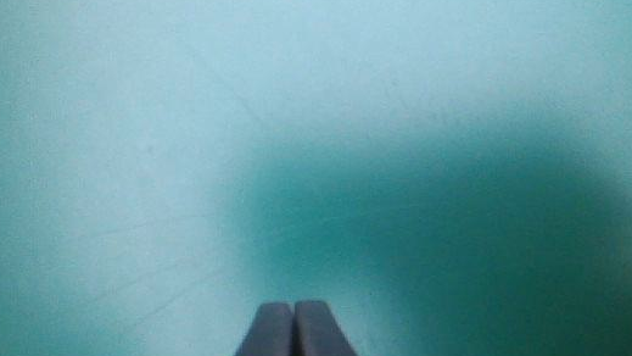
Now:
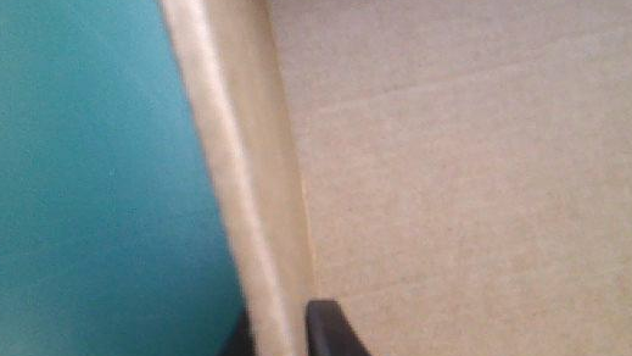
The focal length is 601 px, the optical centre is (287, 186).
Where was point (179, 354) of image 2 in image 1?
hidden
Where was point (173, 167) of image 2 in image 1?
[309, 193]
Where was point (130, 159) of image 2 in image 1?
[277, 186]
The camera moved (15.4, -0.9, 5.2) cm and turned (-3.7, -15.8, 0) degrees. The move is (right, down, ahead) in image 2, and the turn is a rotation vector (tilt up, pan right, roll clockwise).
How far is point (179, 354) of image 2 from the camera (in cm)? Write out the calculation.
Same point in image 1: hidden, so can't triangulate
Depth ≈ 25.5 cm
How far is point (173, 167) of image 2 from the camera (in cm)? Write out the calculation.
Same point in image 1: (309, 193)
Lens distortion: small
With the camera's turn undone = (309, 193) rotated by (3.7, 15.8, 0) degrees = (481, 153)
Shift in x = 481 - 173 = 308 px
Pixels from centre = 481 - 287 = 194 px
Depth = (focal length × move right - pixels from centre × move ahead) / shift = (601 × 15.4 - 194 × 5.2) / 308 = (9255.4 - 1008.8) / 308 = 8246.6 / 308 = 26.8 cm
